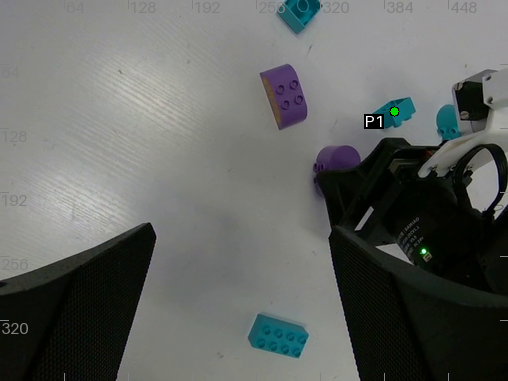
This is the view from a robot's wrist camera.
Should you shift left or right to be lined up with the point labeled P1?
right
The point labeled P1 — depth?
about 0.340 meters
